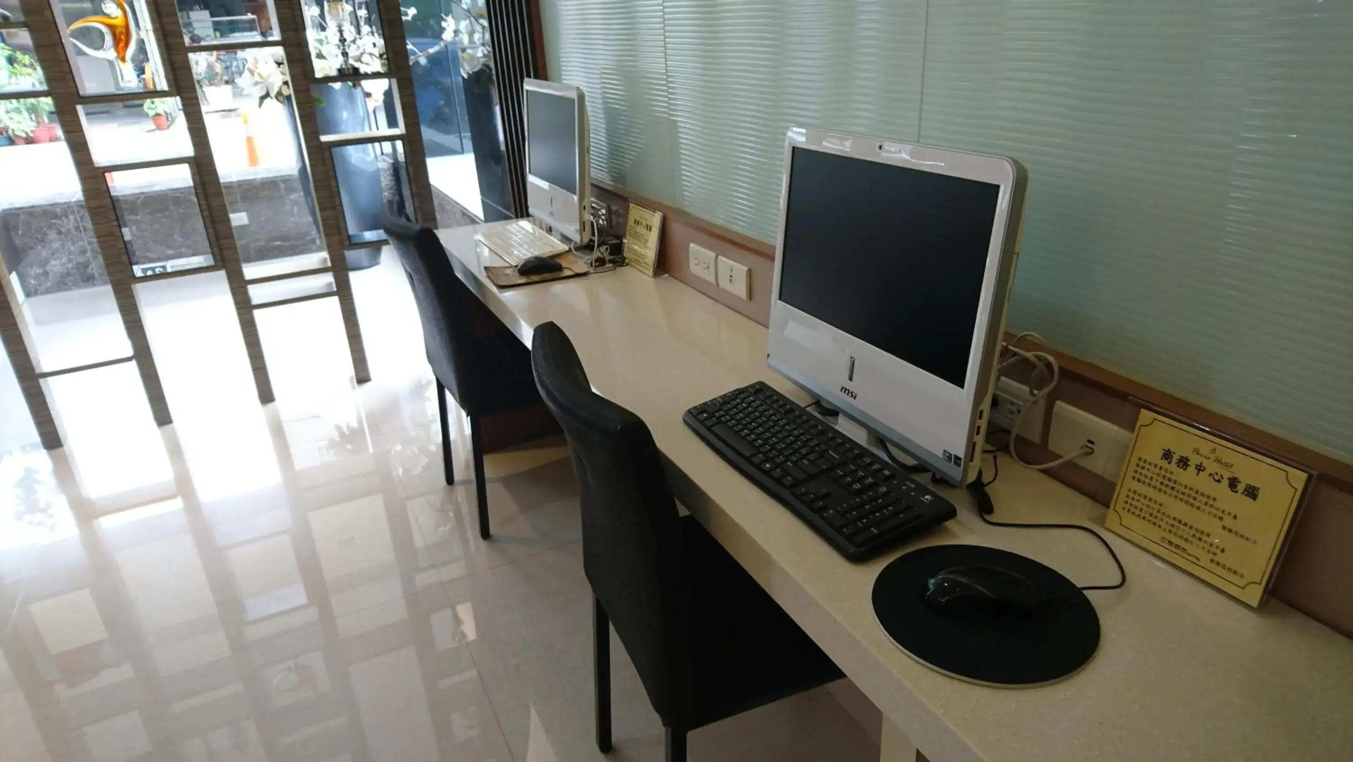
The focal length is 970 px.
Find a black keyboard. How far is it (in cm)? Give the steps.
Location: (817, 471)
Edge pixels: (696, 406), (934, 525)
Apparent size = √((934 − 696)² + (525 − 406)²) = 266 px
Real size ≈ 31.3 cm
Distance = focal length × real size ÷ apparent size = 970 × 31.3 ÷ 266 = 114.1 cm
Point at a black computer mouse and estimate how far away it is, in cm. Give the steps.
Location: (980, 592)
Edge pixels: (926, 590), (1037, 594)
Apparent size = √((1037 − 926)² + (594 − 590)²) = 111 px
Real size ≈ 10.5 cm
Distance = focal length × real size ÷ apparent size = 970 × 10.5 ÷ 111 = 91.8 cm
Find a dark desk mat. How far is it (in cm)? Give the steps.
Location: (987, 640)
Edge pixels: (873, 594), (1097, 646)
Apparent size = √((1097 − 873)² + (646 − 594)²) = 230 px
Real size ≈ 21.6 cm
Distance = focal length × real size ÷ apparent size = 970 × 21.6 ÷ 230 = 91.1 cm
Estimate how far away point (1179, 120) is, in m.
0.966
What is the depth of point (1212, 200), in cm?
95.5
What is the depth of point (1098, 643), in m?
0.894
